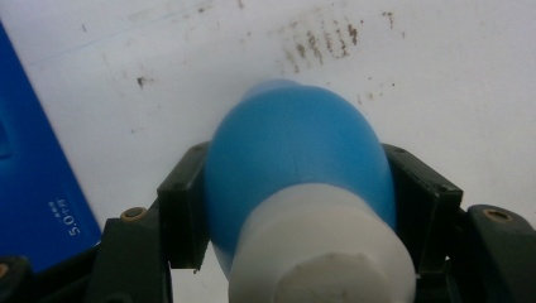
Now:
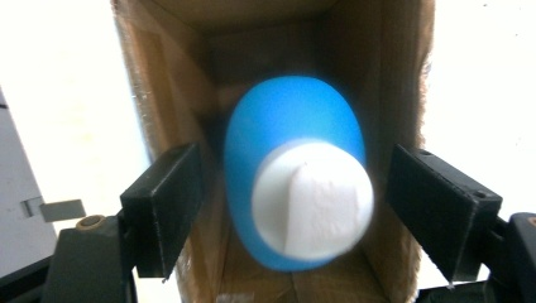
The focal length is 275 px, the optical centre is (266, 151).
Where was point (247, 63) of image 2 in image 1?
out of view
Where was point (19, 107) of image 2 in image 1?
out of view
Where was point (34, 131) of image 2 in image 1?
out of view
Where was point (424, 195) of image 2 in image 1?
on the gripper
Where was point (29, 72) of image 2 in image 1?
out of view
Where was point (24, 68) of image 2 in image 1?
out of view
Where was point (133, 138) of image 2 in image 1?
out of view
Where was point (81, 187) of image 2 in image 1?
out of view
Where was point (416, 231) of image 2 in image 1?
on the gripper
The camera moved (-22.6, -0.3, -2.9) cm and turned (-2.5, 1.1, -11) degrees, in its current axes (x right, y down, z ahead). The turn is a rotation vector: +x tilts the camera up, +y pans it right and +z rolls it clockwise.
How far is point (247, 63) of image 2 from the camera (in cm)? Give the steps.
Same point in image 1: out of view, so can't triangulate
Depth ~ 24.3 cm
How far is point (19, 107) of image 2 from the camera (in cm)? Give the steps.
Same point in image 1: out of view, so can't triangulate
Depth ~ 25.4 cm
